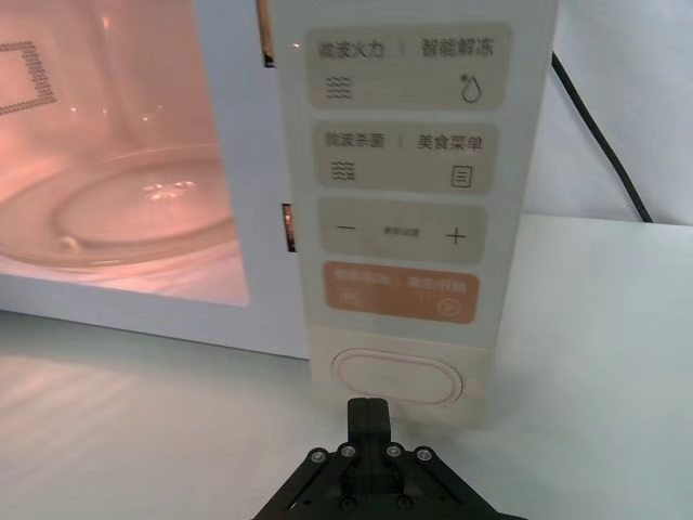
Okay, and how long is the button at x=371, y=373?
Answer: 2.3 inches.
